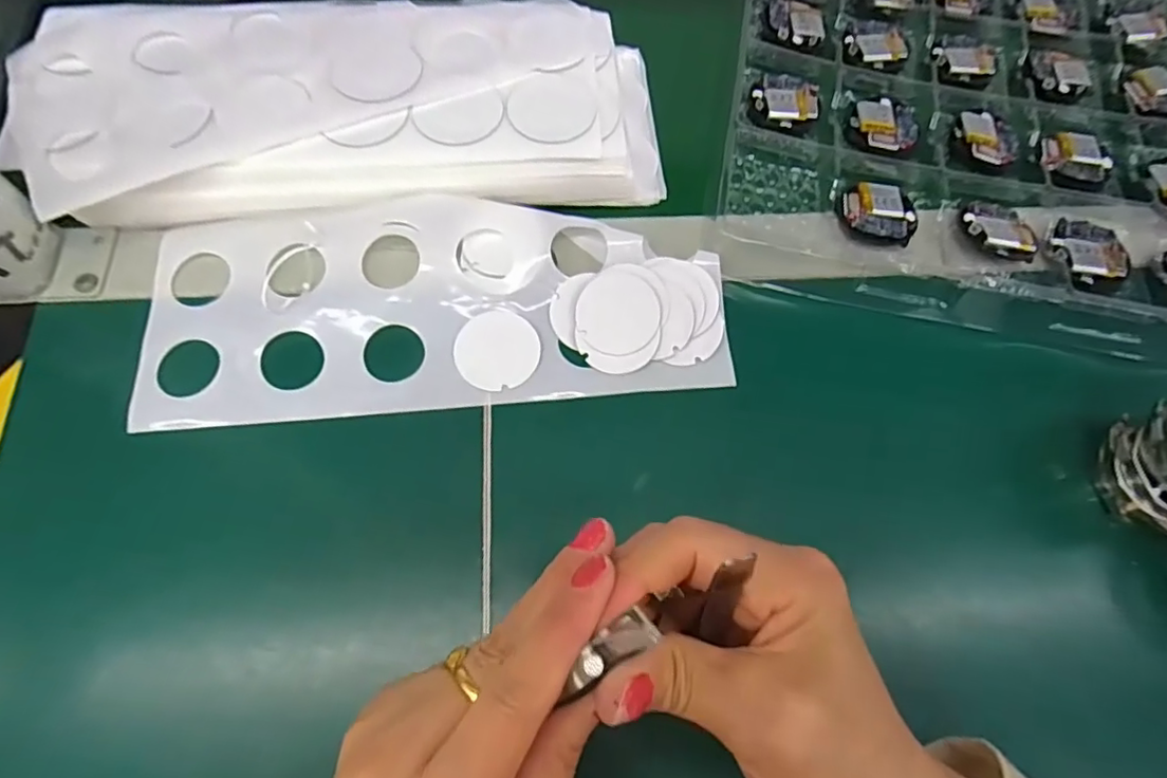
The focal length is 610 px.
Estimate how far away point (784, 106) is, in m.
0.357
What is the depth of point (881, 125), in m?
0.361
